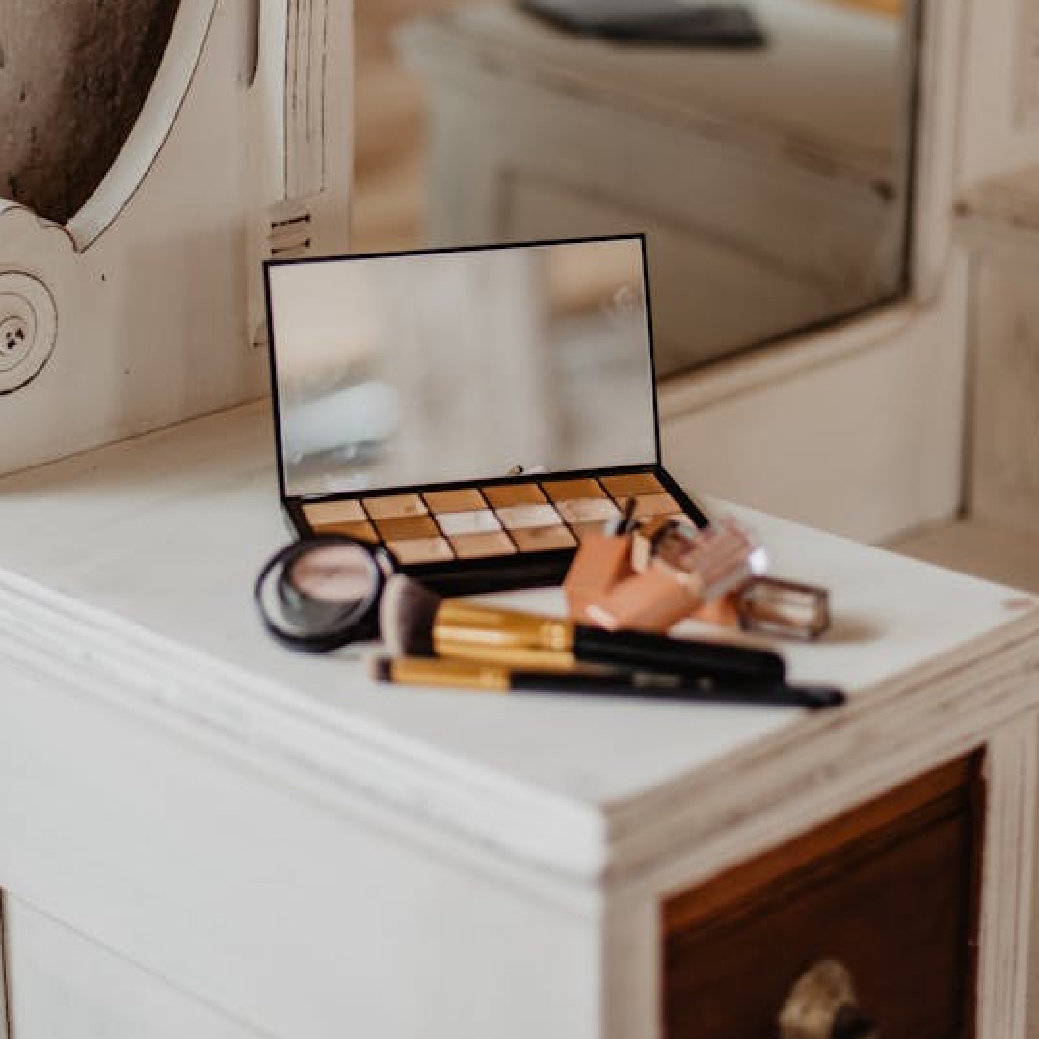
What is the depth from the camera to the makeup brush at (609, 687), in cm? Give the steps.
Edges: (371, 672), (846, 699)
Physical size parallel to the image plane ~ 23.5 cm
Apparent size = sqrt((846 - 371)**2 + (699 - 672)**2) = 476 px
Focal length ~ 2560 px
Distance from the camera = focal length * physical size / apparent size = 2560 * 23.5 / 476 = 126.4 cm
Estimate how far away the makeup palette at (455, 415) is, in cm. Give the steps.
Edges: (281, 508), (700, 508)
Physical size parallel to the image plane ~ 24.5 cm
Apparent size = 700 - 281 = 419 px
Distance from the camera = focal length * physical size / apparent size = 2560 * 24.5 / 419 = 149.7 cm
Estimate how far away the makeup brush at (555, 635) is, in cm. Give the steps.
Edges: (379, 615), (779, 656)
Physical size parallel to the image plane ~ 20.1 cm
Apparent size = sqrt((779 - 379)**2 + (656 - 615)**2) = 402 px
Distance from the camera = focal length * physical size / apparent size = 2560 * 20.1 / 402 = 128.0 cm
